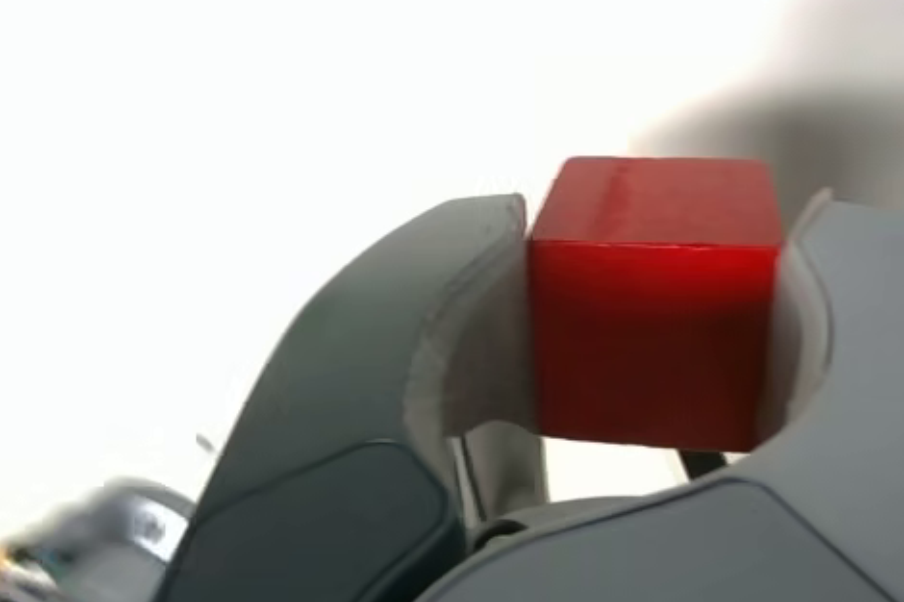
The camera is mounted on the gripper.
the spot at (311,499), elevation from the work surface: 20.5cm
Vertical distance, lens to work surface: 25.1cm
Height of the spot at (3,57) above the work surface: 0.0cm
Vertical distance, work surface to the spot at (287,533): 20.8cm
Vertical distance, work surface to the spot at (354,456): 19.9cm
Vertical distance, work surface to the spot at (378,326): 18.0cm
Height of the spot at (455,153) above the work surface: 0.0cm
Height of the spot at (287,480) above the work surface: 20.3cm
